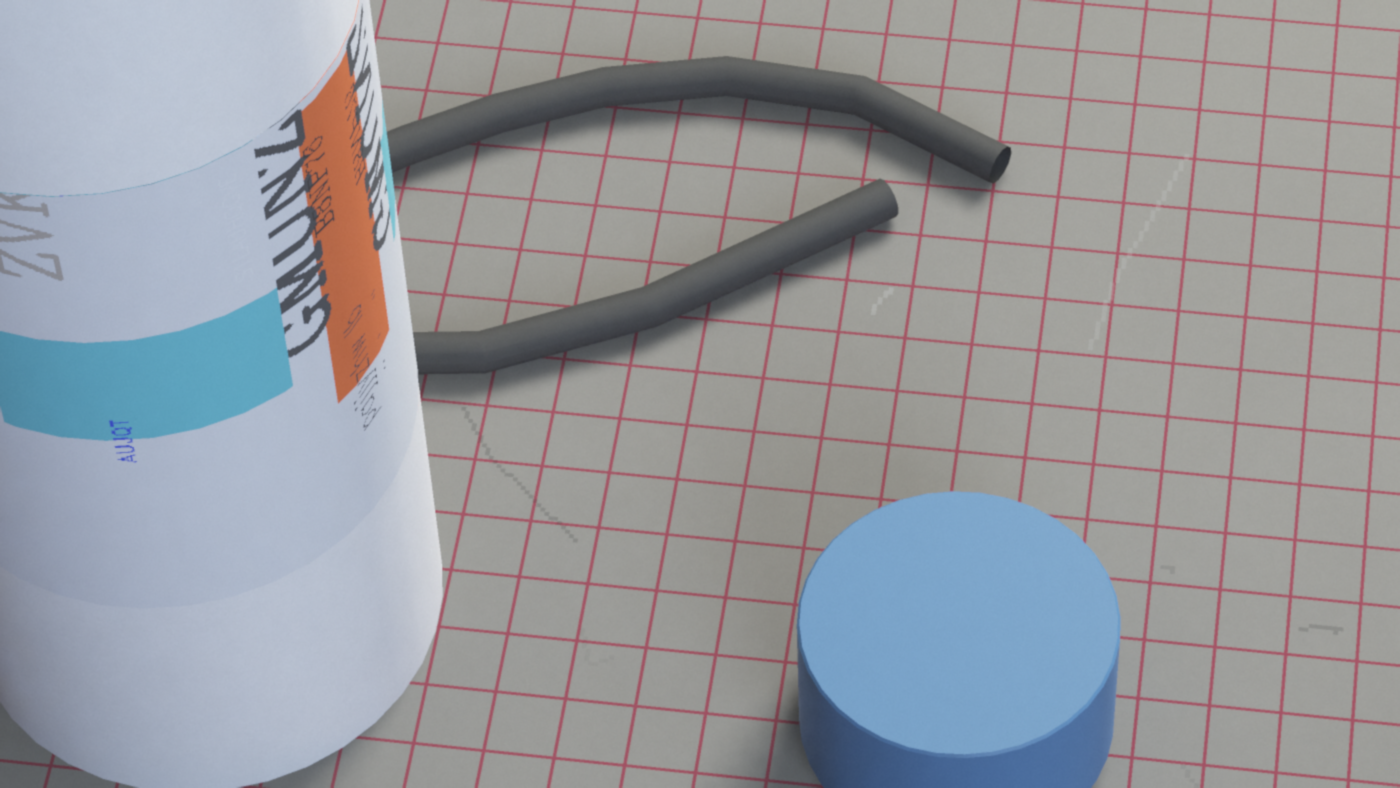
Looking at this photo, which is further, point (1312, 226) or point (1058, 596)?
point (1312, 226)

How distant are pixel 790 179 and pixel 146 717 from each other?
0.126 metres

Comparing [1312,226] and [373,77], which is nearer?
[373,77]

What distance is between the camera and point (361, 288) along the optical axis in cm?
51.9

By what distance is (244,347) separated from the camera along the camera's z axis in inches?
19.96

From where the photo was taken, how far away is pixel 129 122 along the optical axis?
18.60 inches

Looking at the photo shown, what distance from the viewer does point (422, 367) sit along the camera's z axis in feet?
1.990

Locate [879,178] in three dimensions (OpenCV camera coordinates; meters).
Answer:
(0.024, -0.029, 0.622)

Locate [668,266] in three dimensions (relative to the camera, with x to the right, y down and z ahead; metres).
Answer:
(-0.004, -0.017, 0.620)

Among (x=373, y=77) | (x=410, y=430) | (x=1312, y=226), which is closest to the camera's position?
(x=373, y=77)

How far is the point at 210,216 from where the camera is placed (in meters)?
0.488

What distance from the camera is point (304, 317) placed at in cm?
51.1

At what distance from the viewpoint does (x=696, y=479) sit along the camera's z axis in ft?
1.962

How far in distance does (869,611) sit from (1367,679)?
0.066m

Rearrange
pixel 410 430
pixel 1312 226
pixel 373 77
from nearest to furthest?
pixel 373 77, pixel 410 430, pixel 1312 226

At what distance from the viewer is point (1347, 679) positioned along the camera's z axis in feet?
1.890

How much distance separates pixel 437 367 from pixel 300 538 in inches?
2.85

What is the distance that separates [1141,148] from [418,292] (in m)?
0.101

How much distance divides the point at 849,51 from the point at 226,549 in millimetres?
148

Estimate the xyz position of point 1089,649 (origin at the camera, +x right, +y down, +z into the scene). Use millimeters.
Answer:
(47, 31, 554)

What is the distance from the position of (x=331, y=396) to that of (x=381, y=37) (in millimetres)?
132

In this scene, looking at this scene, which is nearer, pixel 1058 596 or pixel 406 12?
pixel 1058 596

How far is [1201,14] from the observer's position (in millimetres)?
644
